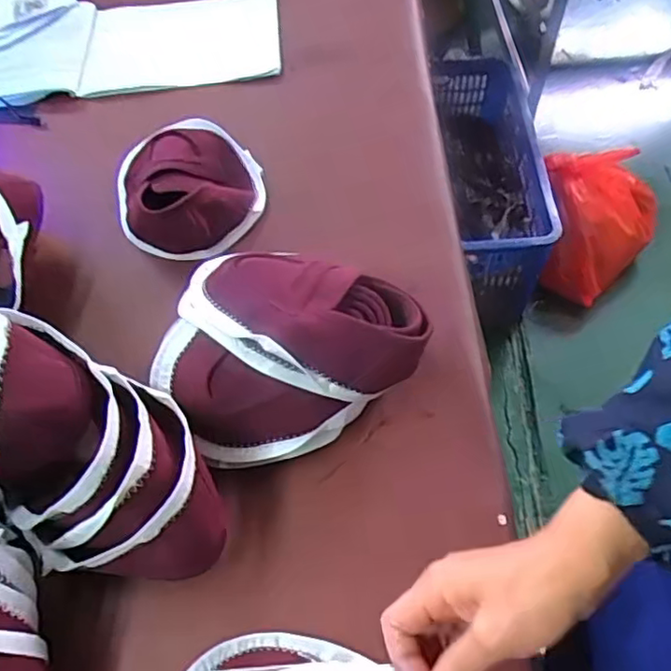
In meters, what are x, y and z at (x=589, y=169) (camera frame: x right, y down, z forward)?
(0.687, -0.449, 1.695)

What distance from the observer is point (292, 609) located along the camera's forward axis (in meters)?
0.534

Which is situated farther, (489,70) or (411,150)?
(489,70)

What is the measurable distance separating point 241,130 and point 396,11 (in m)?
0.301

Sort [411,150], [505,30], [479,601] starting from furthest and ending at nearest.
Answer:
[505,30] → [411,150] → [479,601]

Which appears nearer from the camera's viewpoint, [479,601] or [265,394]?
[479,601]

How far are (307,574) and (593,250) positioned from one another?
1.326 m

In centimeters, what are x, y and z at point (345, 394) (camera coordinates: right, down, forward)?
(0.9, 5.3, 56.1)

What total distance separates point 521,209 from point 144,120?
0.976 meters

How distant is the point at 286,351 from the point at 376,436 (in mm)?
126

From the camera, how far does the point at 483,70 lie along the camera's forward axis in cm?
181.2

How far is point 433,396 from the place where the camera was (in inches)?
24.88

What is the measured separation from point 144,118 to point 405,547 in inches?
28.21

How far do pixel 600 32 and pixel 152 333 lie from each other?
7.922 feet

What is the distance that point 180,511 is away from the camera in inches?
18.48

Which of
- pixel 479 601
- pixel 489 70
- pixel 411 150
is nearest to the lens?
pixel 479 601

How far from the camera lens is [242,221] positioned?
75.9cm

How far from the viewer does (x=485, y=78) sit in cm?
185.2

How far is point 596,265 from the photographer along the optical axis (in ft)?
5.326

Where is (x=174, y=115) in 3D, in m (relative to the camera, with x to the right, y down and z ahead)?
(-0.240, -0.328, 0.934)

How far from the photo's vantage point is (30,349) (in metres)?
0.515

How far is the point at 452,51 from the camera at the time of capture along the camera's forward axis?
237.5 centimetres
